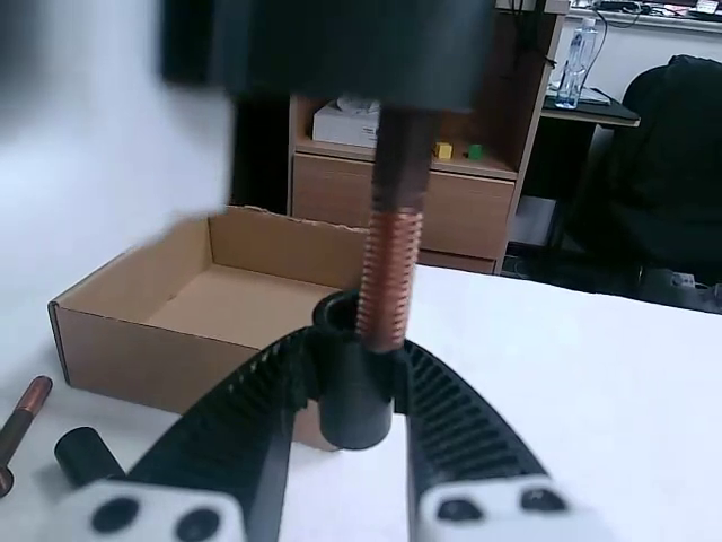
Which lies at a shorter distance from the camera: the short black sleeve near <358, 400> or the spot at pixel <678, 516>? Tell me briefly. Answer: Should be the short black sleeve near <358, 400>.
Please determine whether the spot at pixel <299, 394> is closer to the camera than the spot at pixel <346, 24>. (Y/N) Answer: N.
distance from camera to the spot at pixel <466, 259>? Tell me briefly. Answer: Around 50.3 inches.
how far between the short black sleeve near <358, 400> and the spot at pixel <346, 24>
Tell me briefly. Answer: The distance is about 3.4 inches.
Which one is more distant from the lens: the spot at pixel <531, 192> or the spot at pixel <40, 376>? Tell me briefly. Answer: The more distant is the spot at pixel <531, 192>.
